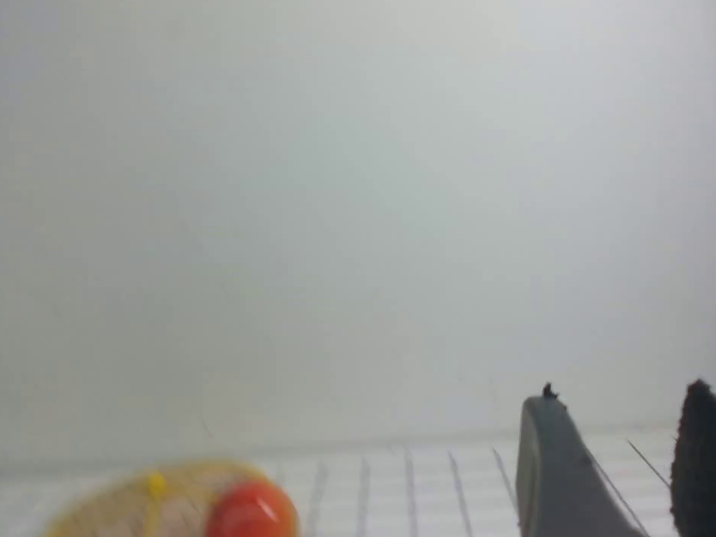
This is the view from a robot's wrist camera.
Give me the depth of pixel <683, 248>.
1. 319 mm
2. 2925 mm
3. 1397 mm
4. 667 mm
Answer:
4
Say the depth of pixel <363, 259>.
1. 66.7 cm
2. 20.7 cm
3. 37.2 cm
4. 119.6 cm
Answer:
1
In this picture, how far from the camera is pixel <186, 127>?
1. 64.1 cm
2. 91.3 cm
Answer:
1
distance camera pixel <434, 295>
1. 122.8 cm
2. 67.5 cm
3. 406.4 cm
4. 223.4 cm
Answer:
2
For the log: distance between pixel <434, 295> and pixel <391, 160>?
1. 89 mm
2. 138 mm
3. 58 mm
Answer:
2
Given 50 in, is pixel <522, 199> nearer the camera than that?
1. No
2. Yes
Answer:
2
